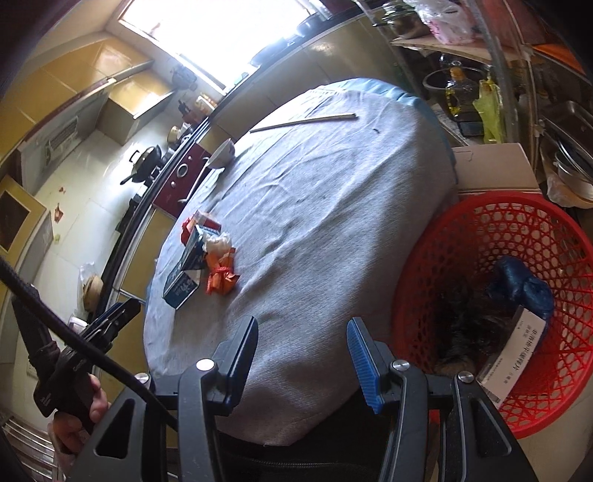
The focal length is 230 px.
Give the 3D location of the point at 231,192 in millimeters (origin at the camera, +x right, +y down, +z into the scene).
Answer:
(-164, -163, 504)

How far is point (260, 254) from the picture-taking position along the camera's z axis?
0.968ft

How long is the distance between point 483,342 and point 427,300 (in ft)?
0.286

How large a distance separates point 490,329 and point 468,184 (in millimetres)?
282

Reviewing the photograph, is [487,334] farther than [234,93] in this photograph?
No

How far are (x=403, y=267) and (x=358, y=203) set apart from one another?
7.7 cm

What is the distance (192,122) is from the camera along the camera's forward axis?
1.666 metres

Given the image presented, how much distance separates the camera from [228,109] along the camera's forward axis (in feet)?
4.387

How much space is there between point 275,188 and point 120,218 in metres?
1.441

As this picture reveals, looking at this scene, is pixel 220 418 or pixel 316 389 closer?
pixel 316 389

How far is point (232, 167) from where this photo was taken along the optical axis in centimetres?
61.0

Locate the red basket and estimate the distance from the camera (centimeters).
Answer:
[445,237], 20.8 centimeters

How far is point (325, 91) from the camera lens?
0.475 meters

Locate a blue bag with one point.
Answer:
(523, 286)

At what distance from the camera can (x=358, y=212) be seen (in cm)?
21.3

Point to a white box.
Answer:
(512, 356)

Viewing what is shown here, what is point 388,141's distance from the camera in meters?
0.226

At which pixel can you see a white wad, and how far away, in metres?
(219,243), 0.327 metres

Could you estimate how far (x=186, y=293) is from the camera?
1.273 feet

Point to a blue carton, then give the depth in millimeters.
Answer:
(182, 287), 381 millimeters

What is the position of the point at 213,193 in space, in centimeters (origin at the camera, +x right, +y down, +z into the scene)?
(-25.2, -19.7, 60.9)

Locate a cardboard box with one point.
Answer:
[493, 167]

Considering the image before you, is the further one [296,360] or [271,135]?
[271,135]
